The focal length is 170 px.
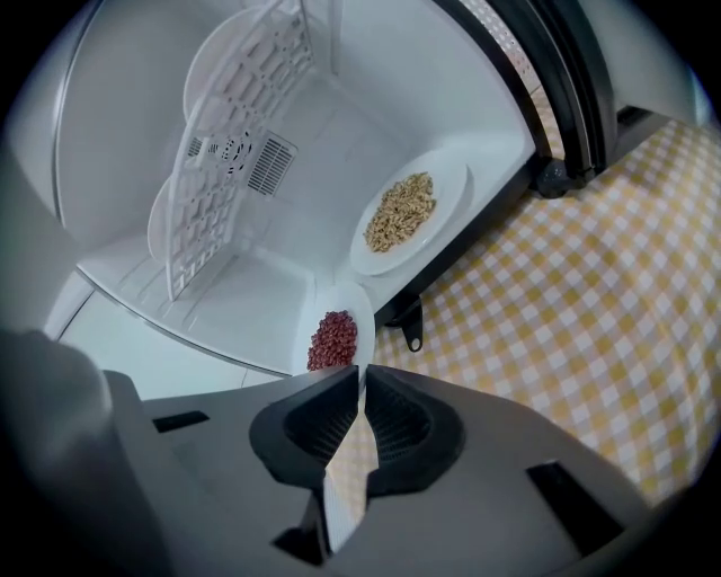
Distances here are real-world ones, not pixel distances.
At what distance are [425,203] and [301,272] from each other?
0.291 meters

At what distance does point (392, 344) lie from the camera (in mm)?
199

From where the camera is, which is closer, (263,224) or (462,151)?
(462,151)

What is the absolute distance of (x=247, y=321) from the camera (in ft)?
0.746

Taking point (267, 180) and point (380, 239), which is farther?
point (267, 180)

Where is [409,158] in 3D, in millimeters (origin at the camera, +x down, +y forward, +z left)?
(-190, 225, -73)

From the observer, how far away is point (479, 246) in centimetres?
14.9

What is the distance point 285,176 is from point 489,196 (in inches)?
11.26

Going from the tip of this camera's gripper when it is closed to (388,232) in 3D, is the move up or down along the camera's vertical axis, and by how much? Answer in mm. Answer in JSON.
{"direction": "up", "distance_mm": 98}

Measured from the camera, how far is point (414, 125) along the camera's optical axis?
0.177 m

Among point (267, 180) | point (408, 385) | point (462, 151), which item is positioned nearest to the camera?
point (408, 385)

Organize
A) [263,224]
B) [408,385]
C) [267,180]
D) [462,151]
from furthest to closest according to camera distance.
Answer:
[263,224], [267,180], [462,151], [408,385]

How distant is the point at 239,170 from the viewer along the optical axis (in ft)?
0.631

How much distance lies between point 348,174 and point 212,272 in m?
0.280

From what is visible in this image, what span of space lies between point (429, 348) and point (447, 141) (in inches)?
8.51

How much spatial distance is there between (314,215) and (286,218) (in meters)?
0.053

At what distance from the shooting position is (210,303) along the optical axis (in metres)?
0.201

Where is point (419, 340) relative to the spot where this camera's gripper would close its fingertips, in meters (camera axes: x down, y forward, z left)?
(0.006, 0.053, -0.064)

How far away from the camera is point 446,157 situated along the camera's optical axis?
13.0 centimetres

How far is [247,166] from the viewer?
208 millimetres

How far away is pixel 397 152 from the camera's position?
0.736ft

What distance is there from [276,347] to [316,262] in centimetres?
18.2

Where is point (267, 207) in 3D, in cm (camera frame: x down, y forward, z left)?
(-13.2, 26.9, 16.9)

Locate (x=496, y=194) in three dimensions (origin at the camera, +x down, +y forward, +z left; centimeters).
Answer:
(-6.5, 10.0, -10.1)

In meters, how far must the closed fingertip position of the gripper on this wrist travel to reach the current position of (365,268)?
0.090

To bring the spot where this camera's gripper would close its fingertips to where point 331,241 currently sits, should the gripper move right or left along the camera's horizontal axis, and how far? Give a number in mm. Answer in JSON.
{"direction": "left", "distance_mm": 51}

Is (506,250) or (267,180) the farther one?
(267,180)
